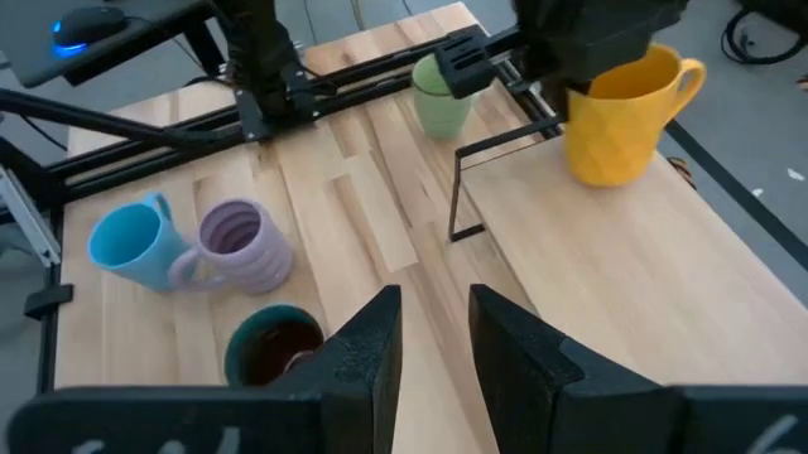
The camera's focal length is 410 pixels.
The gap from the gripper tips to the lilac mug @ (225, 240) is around 44.5cm.
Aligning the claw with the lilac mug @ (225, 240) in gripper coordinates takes 22.3cm to the left and 13.1cm down.
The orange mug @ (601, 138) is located 29.2cm from the end effector's fingertips.
